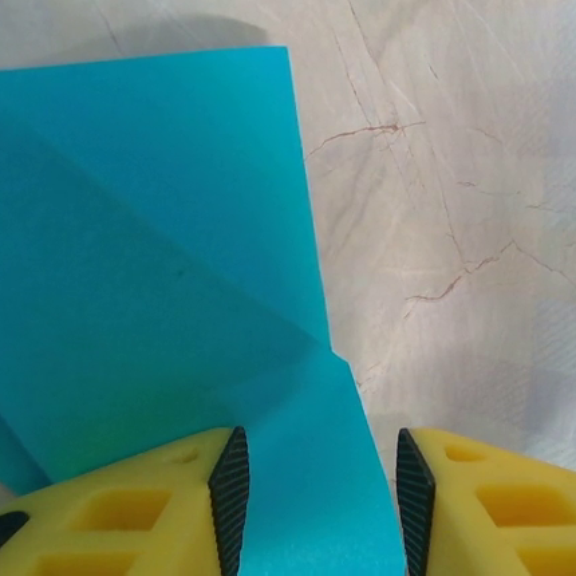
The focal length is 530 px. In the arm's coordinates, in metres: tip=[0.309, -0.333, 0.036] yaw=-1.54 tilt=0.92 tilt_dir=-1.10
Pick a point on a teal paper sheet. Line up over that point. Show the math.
Teal paper sheet: pixel (107, 344)
Spot straight below the gripper: (273, 436)
Gap right in the image ≈ -0.030 m
Gap up in the image ≈ 0.024 m
Image right, in the arm's axes = (cos(yaw), sin(yaw)) = (cos(-1.54), sin(-1.54)) = (0.031, -1.000)
Image up, in the arm's axes = (-sin(yaw), cos(yaw)) = (1.000, 0.031)
Move = gap right * image right + gap up * image up = -0.030 * (0.031, -1.000) + 0.024 * (1.000, 0.031) = (0.023, 0.031) m
Goal = tip + move = (0.309, -0.333) + (0.023, 0.031) = (0.332, -0.302) m
Length of the move = sqrt(0.023^2 + 0.031^2) = 0.039 m
Lined up already (within 0.02 m)? 0.039 >= 0.02, so no
